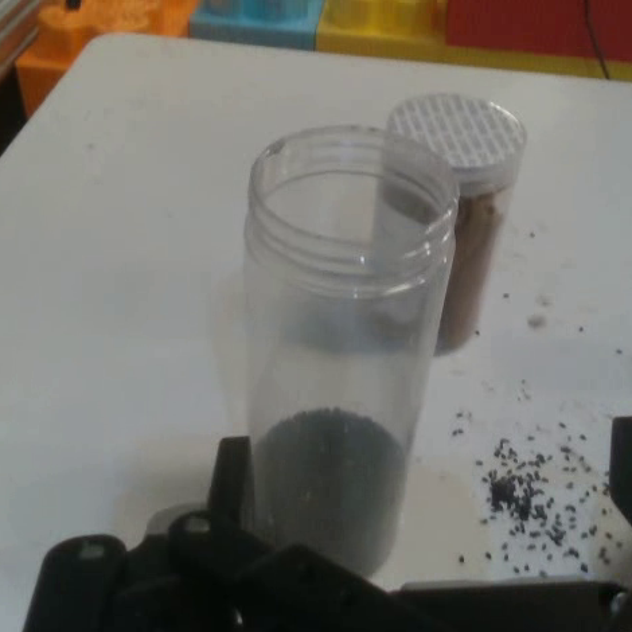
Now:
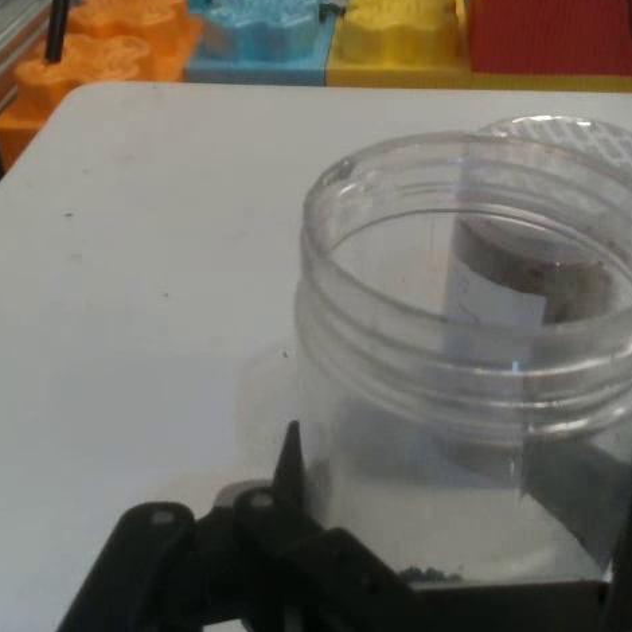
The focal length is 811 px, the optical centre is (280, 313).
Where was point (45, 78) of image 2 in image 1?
[65, 23]
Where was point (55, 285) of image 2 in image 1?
[79, 202]
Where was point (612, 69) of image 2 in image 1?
[568, 50]
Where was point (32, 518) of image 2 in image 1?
[63, 365]
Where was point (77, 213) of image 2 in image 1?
[96, 145]
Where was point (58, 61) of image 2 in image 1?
[77, 8]
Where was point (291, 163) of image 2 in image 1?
[274, 116]
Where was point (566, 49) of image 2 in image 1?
[529, 30]
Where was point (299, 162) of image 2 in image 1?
[281, 115]
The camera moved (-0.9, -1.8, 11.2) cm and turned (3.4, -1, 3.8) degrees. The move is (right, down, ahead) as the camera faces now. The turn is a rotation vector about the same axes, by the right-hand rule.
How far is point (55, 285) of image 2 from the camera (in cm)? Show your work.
In image 1: (79, 202)
Lens distortion: small
Without the rotation = (79, 202) rotated by (-3.4, 1, -3.8) degrees = (90, 264)
Shift in x = 90 - 55 = 35 px
Pixels from centre = 90 - 280 = -190 px
Depth = (focal length * move right - pixels from centre * move ahead) / shift = (811 * (-0.9) - (-190) * 11.2) / 35 = (-729.9 - (-2128)) / 35 = 1398.1 / 35 = 39.9 cm
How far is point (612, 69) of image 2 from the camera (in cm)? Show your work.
In image 1: (568, 50)
Lens distortion: small
Without the rotation = (568, 50) rotated by (-3.4, 1, -3.8) degrees = (562, 82)
Shift in x = 562 - 612 = -50 px
Pixels from centre = 562 - 280 = 282 px
Depth = (focal length * move right - pixels from centre * move ahead) / shift = (811 * (-0.9) - 282 * 11.2) / (-50) = (-729.9 - 3158.4) / (-50) = -3888.3 / (-50) = 77.8 cm
